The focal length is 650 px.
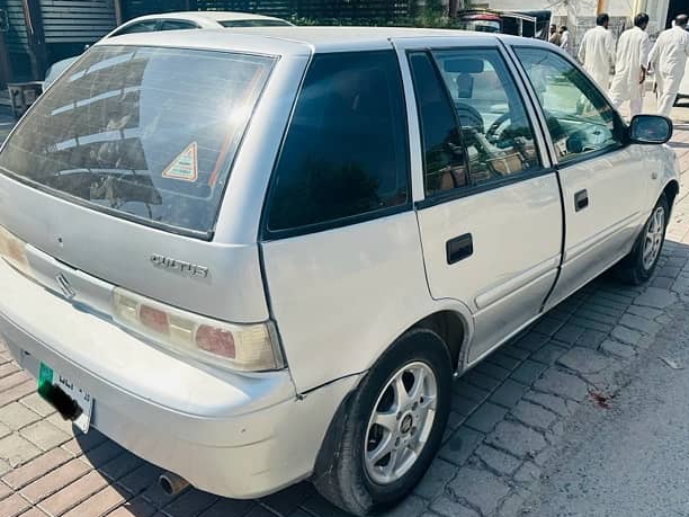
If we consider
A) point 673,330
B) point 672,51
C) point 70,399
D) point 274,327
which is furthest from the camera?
point 672,51

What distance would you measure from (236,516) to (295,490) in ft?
0.89

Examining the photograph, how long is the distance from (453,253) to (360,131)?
649mm

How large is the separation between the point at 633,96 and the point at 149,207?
9763 mm

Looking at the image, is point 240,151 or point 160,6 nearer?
point 240,151

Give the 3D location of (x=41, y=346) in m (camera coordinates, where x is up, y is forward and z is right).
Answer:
(-0.33, 2.46, -1.14)

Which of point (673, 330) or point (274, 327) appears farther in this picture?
point (673, 330)

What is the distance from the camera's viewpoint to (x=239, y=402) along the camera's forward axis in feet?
6.60

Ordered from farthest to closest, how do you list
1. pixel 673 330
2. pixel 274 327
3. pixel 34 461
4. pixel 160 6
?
pixel 160 6 > pixel 673 330 > pixel 34 461 > pixel 274 327

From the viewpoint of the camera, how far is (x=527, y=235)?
3120 millimetres

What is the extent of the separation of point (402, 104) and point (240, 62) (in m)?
0.65

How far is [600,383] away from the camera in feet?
12.1

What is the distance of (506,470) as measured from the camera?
296 centimetres

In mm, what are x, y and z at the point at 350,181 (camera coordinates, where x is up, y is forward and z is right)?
(271, 2307, 22)

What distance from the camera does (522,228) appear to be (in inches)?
121

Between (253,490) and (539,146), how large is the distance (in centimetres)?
216

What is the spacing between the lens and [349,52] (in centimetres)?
242

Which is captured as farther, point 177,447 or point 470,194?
point 470,194

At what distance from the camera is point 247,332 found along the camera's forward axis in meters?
2.01

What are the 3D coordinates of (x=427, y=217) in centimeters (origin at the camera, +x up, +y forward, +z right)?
(16, 254, 32)

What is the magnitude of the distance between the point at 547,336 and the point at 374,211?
228cm

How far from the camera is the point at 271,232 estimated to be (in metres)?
2.03

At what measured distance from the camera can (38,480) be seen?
9.29 feet
